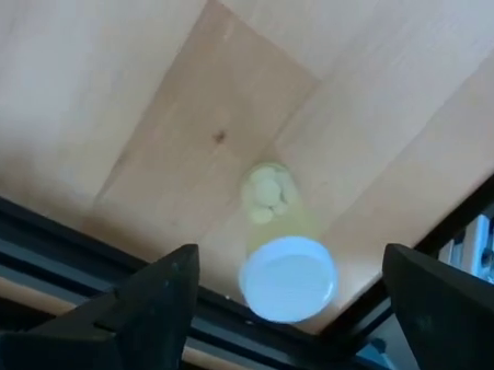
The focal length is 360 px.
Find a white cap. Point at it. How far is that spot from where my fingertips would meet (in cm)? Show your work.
Where the fingertips would meet: at (286, 262), depth ≈ 11.0 cm
White cap: at (288, 275), depth ≈ 9.9 cm
Forward = object depth − fingertip depth = 9.9 − 11.0 = -1.1 cm
Right of the fingertips ≈ 0.0 cm
Down from the fingertips ≈ 0.2 cm
Total distance = √(forward² + right² + down²) = √((-1.1)² + 0.0² + 0.2²) = 1.1 cm
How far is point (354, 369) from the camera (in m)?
0.19
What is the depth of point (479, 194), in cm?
16.7
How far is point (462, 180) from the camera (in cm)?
16.1
